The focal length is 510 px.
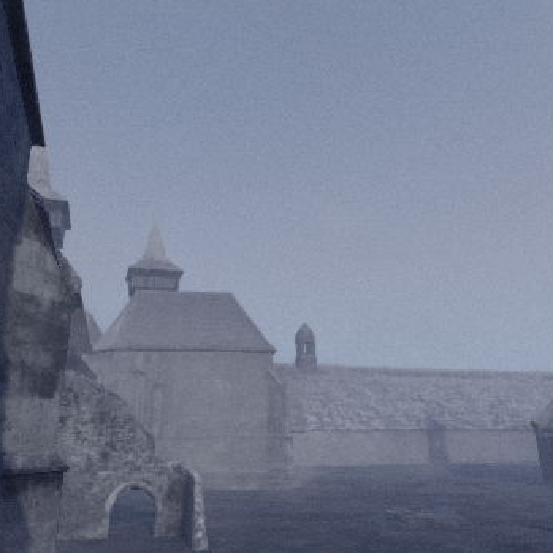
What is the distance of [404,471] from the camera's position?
38.1 metres

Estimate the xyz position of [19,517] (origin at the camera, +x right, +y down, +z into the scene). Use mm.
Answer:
(-3501, 3253, 6794)

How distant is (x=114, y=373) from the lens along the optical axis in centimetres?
3106

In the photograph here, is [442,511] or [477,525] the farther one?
[442,511]

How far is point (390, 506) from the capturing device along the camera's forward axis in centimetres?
2086

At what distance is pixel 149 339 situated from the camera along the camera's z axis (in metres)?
32.3

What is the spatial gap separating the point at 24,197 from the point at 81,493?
1020 cm

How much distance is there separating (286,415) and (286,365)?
20396 mm

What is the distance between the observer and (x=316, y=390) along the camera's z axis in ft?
160

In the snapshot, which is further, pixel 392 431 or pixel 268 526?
pixel 392 431

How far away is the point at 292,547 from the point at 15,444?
895cm

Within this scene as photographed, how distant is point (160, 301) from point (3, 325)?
1124 inches

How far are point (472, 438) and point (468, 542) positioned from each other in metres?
37.4

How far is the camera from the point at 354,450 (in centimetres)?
4460

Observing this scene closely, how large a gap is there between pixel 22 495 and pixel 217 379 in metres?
25.3

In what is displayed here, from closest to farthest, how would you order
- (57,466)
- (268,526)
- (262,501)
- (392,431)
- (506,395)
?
(57,466) → (268,526) → (262,501) → (392,431) → (506,395)

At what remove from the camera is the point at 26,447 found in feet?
23.4

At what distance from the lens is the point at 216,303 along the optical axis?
3577 cm

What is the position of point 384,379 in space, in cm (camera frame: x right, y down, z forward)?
(1075, 1041, 5314)

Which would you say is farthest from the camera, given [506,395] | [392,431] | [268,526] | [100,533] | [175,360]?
[506,395]

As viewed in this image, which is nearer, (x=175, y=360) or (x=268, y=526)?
(x=268, y=526)

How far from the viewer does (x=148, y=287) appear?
40547 mm

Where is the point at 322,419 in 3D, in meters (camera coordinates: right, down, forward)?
(3.81, 12.37, 45.26)
